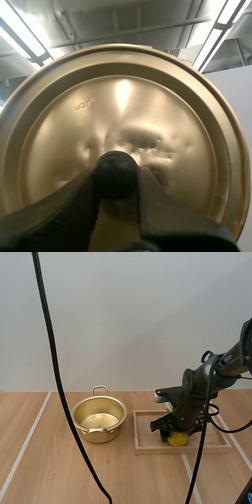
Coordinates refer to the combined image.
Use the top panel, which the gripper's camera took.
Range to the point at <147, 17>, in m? Its depth is about 1.98 m.
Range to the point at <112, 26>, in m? Its depth is about 2.03 m.
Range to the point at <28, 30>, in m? Its depth is about 1.68 m.
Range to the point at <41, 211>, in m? Its depth is about 0.07 m.
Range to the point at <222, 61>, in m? Its depth is about 3.68 m.
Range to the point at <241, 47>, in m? Its depth is about 3.64 m.
